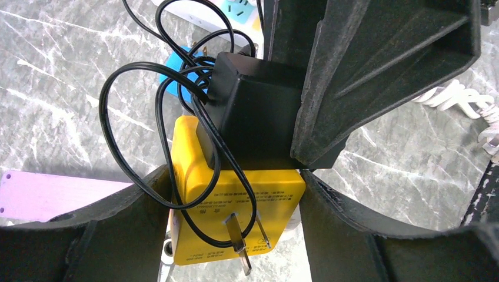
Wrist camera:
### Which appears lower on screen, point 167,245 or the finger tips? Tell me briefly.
Point 167,245 is lower in the picture.

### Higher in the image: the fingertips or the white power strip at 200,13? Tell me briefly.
The white power strip at 200,13 is higher in the image.

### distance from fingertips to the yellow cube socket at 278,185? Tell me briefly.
Close to 37 mm.

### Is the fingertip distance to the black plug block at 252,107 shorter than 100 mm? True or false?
true

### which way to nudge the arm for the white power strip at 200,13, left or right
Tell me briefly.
Pretty sure it's left.

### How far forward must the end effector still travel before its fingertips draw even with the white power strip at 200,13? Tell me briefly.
Around 201 mm to go.

